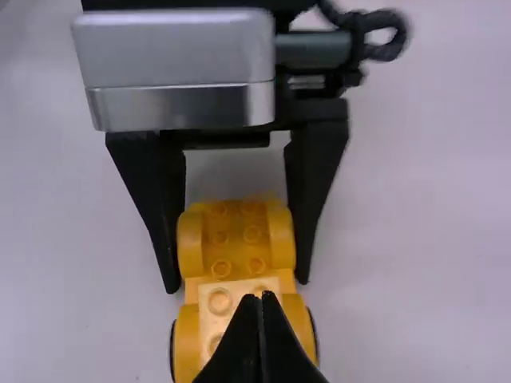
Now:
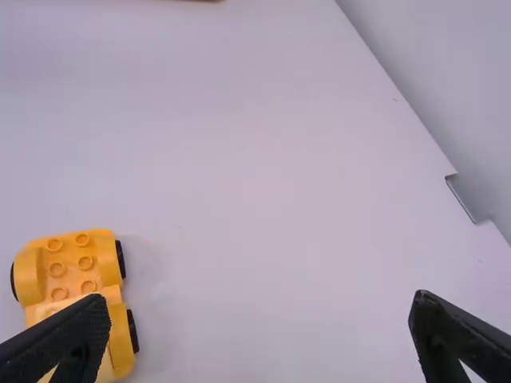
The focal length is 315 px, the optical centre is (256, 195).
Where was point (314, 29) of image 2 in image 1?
out of view
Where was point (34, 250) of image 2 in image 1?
[200, 214]
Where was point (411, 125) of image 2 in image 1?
out of view
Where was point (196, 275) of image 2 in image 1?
[385, 282]
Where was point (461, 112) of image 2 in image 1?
out of view
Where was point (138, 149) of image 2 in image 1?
hidden
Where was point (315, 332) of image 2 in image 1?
out of view
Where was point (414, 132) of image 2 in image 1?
out of view
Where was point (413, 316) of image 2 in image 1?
on the gripper
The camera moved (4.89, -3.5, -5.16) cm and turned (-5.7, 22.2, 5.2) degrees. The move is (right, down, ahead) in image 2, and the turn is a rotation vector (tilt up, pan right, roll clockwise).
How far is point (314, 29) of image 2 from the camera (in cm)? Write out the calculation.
Match in image 1: out of view, so can't triangulate
Estimated depth ≈ 45.2 cm
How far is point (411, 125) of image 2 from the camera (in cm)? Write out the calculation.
Match in image 1: out of view, so can't triangulate
Estimated depth ≈ 40.5 cm
